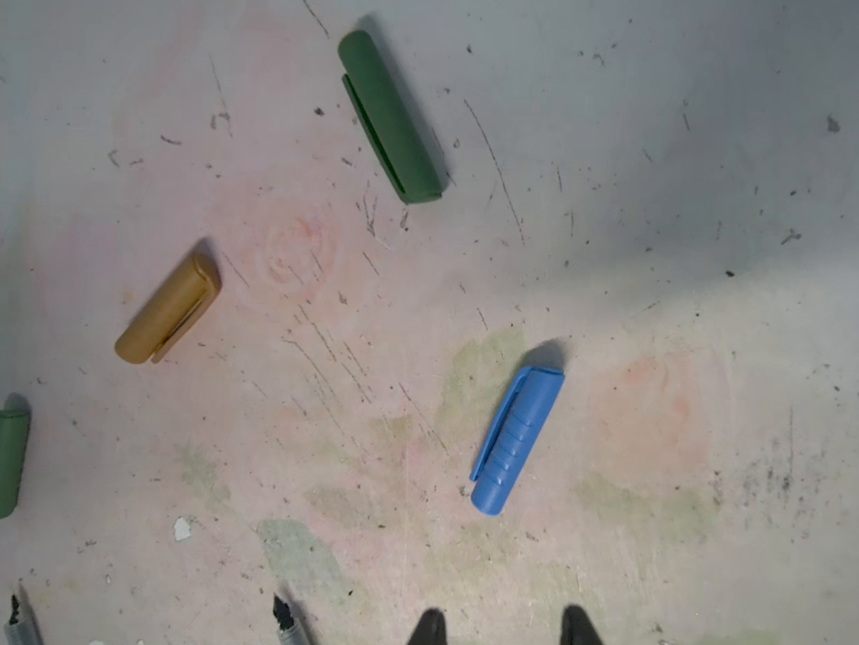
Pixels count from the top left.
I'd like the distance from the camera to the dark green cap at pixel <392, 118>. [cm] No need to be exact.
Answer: I'd estimate 16 centimeters.
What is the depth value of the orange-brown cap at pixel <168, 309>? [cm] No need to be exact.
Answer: It's about 19 centimeters away.
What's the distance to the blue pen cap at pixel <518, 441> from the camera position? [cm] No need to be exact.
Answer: About 17 centimeters.
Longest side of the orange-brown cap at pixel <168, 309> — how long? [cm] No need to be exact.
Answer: close to 6 centimeters
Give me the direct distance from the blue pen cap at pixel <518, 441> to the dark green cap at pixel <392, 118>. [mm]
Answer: 115 millimeters
